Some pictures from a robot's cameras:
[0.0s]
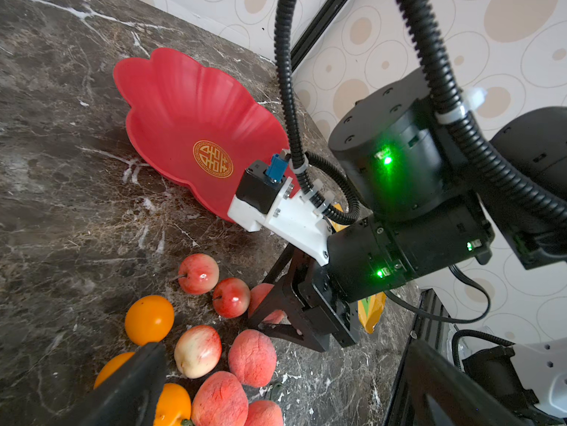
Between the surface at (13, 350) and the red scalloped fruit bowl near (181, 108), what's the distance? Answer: 28.8 cm
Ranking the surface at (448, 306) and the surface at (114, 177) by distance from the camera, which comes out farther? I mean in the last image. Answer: The surface at (448, 306)
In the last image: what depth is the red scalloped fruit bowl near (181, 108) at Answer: 34.3 cm
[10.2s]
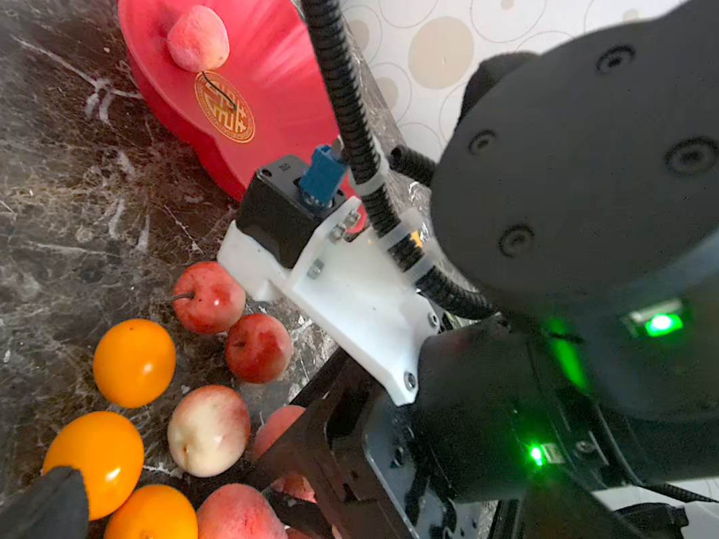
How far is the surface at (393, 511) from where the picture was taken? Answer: 14.9 cm
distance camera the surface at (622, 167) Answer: 8.2 cm
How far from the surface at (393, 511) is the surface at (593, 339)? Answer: 9.1 cm
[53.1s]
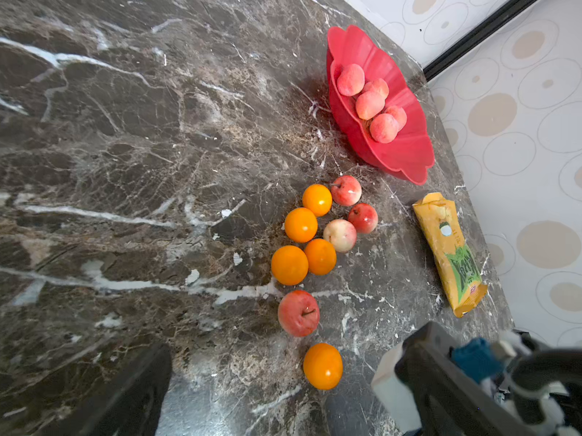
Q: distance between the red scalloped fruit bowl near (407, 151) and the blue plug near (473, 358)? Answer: 37.6 cm
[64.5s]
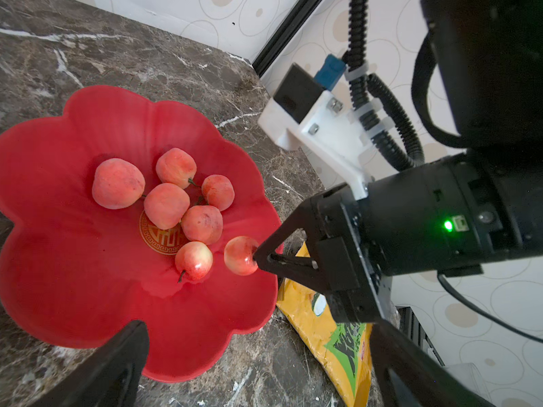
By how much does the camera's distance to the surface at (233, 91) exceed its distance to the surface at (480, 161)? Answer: 35.3 cm
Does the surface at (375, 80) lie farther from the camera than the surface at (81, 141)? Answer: No
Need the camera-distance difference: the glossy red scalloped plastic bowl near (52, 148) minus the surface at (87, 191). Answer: -3.2 cm
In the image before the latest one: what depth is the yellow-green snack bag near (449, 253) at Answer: 41.2 cm
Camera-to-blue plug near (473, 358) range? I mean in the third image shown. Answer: 12.0 cm
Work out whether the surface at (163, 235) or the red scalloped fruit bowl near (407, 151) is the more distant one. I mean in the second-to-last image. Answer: The red scalloped fruit bowl near (407, 151)
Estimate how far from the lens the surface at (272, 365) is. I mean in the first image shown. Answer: 21.2 cm
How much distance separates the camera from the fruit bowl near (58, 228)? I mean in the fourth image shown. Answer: 15.6 cm
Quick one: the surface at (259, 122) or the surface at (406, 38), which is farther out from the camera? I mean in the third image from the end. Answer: The surface at (406, 38)
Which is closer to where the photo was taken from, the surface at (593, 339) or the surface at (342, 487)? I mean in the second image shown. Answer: The surface at (593, 339)
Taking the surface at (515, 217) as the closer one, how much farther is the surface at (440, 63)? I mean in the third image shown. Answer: 12.1 cm
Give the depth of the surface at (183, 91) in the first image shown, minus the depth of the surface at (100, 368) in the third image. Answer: 20.1 cm
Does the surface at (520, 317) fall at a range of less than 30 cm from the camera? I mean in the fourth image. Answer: No
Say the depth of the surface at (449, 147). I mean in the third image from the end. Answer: 10.8 cm
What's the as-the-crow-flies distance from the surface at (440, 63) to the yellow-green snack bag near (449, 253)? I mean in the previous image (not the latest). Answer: 62.6 cm
